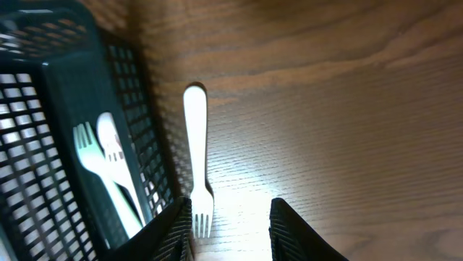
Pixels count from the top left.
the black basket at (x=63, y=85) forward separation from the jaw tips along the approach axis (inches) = 6
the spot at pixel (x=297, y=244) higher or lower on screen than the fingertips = lower
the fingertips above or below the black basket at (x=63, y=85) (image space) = below
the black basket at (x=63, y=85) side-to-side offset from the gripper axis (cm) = left 17
